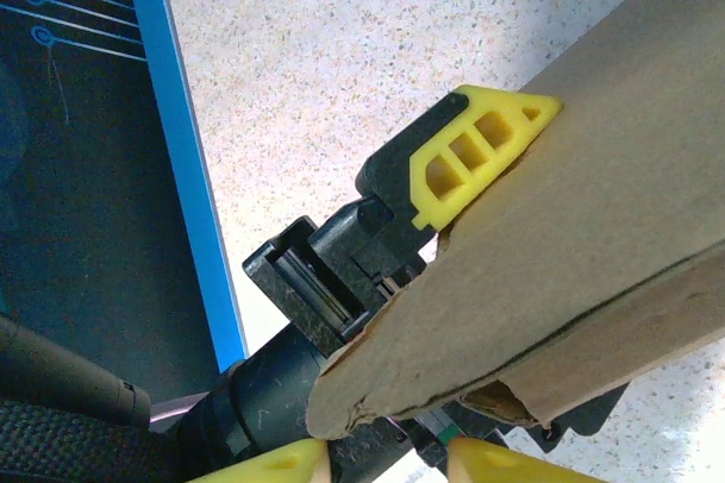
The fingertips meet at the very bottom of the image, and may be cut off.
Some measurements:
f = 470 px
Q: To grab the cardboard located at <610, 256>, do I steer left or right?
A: Right.
